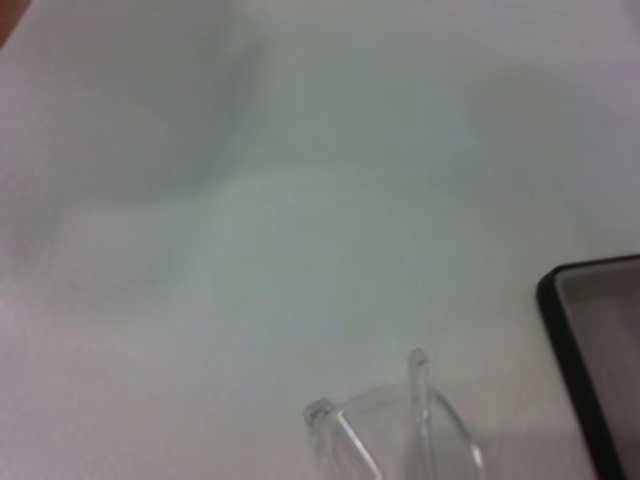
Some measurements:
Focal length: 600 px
1. What depth does the camera see point [2, 248] at? Report lengths in cm. Just the number.
20.5
2. What depth does the camera see point [8, 161] at? Report lengths in cm. Just the number.
21.6
3. What depth does the camera see point [530, 370] at? Report lengths in cm. Just the number.
22.4
4. What depth does the camera see point [274, 74] at? Report lengths in cm. Just the number.
24.9
5. What depth does the camera see point [449, 229] at? Report lengths in cm. Just the number.
23.9
6. What depth does the camera see point [70, 120] at? Report lengths in cm. Just the number.
22.6
7. Point [372, 147] — depth? Report lengths in cm. Just the number.
24.5
